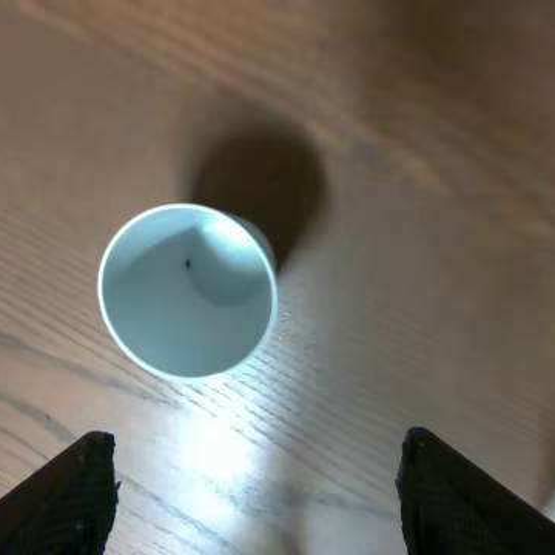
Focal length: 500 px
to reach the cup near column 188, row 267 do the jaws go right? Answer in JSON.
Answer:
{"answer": false}
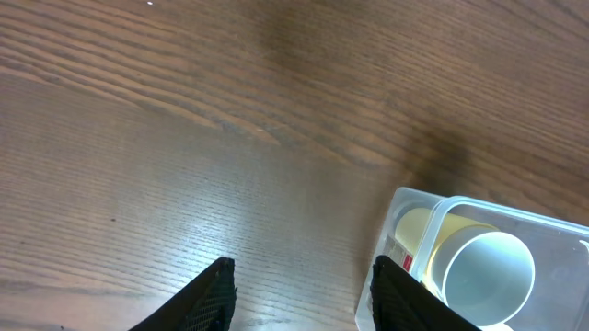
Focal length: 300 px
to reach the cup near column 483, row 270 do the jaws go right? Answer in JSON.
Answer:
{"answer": true}
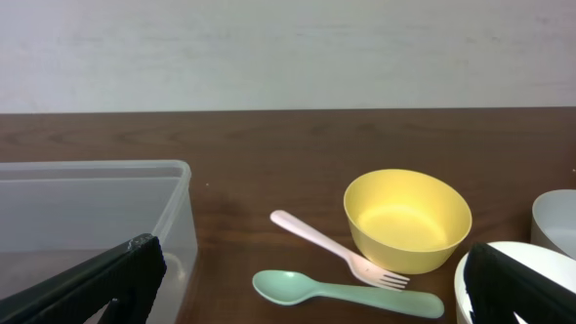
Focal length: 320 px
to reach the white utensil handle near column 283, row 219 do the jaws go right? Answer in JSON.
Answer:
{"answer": false}
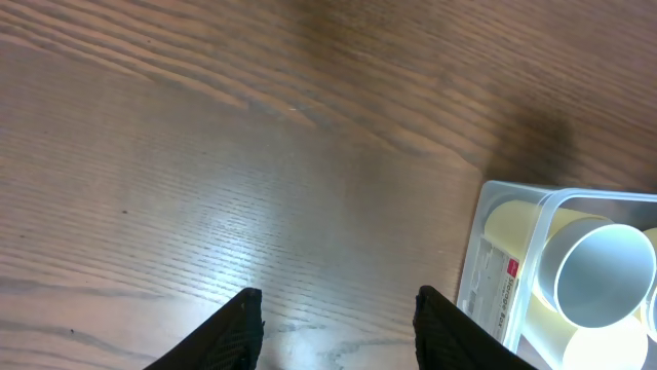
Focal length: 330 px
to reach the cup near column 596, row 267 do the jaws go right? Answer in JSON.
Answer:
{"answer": true}
